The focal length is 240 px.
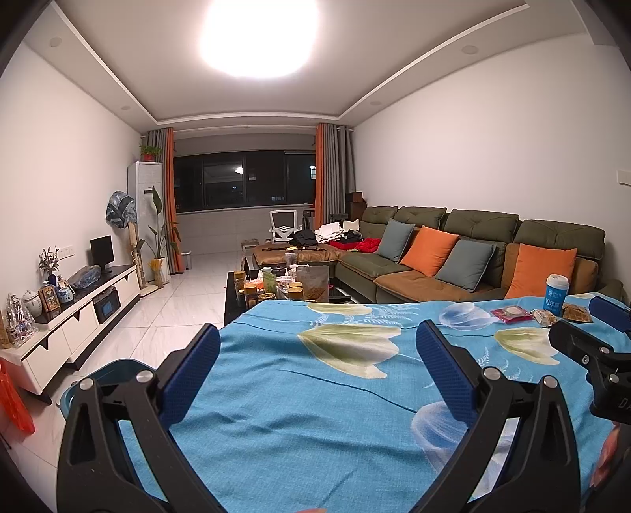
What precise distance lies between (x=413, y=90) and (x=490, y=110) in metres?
1.179

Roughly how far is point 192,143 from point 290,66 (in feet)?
8.972

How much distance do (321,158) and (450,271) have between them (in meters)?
2.744

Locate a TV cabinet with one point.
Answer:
(79, 311)

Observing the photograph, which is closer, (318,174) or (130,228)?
(130,228)

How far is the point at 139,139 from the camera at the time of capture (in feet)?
8.755

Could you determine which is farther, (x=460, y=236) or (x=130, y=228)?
(x=130, y=228)

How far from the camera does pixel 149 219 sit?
2.650m

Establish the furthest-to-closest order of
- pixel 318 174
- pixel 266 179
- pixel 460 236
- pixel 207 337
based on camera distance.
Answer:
pixel 266 179, pixel 318 174, pixel 460 236, pixel 207 337

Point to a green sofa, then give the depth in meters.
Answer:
(483, 225), 1.423 meters

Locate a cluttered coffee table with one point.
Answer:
[284,285]

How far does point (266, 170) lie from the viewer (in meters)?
4.530

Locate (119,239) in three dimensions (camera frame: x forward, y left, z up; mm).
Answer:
(2281, 2477, 154)

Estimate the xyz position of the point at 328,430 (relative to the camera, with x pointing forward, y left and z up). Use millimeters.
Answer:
(164, -10, -153)

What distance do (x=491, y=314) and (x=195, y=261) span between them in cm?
451.0

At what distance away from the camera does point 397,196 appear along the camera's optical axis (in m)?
2.739

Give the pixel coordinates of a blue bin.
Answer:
(98,379)

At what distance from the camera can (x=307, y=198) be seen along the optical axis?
4.861 m

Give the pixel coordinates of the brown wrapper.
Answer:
[577,313]

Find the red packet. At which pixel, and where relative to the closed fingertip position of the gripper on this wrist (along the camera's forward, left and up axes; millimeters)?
[512, 314], offset (186, -353, -79)

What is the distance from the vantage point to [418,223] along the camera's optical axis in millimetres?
2075

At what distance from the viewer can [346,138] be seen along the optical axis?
3619 mm

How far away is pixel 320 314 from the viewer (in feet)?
1.306
